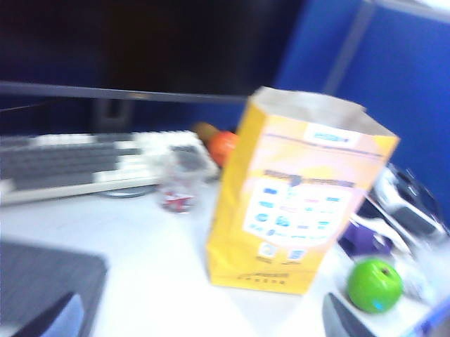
Horizontal move in the image needed to bring the bag seen at 299,203 to the apple: right.
Along the image's vertical axis, the apple is displaced from the bag seen at 299,203 in this direction: down.
